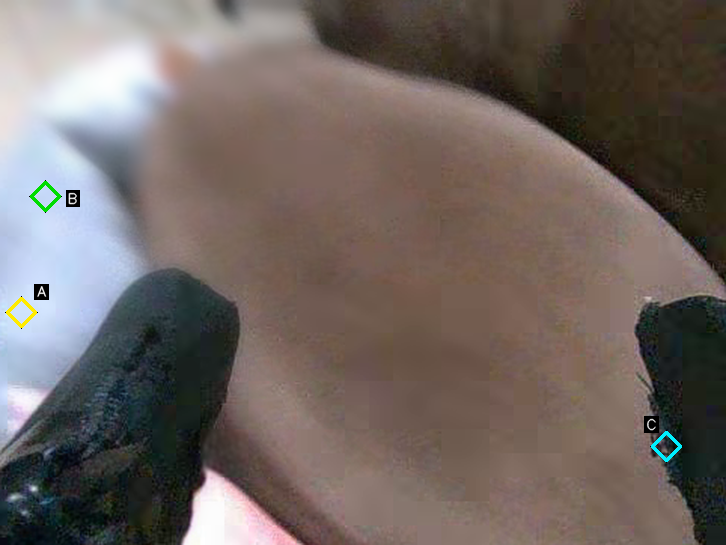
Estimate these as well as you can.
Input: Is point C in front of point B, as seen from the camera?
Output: Yes
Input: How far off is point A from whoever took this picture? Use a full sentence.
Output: In this image, the depth of point A is roughly 460 millimetres.
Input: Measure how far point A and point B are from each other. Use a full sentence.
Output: The distance from point A to point B is 104 millimetres.
